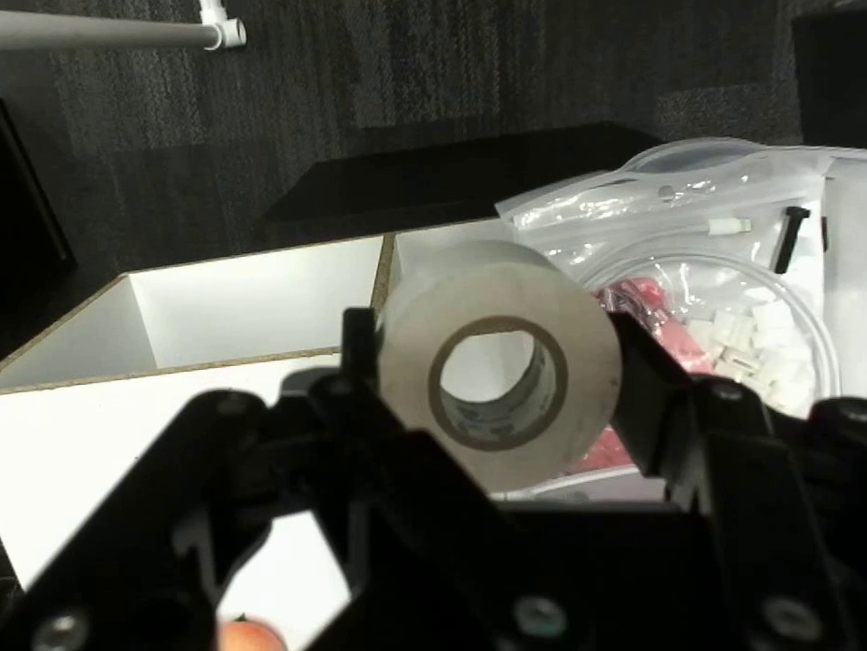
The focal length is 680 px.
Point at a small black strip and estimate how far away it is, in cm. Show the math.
Position in the image: (791, 240)
Edge pixels: (773, 271), (799, 206)
Size in the image = √((799 − 773)² + (271 − 206)²) = 70 px
Real size ≈ 3.2 cm
Depth = focal length × real size / size in the image = 680 × 3.2 / 70 = 31.1 cm
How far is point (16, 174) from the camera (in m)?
1.202
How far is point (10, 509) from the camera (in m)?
0.510
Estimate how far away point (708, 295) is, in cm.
33.6
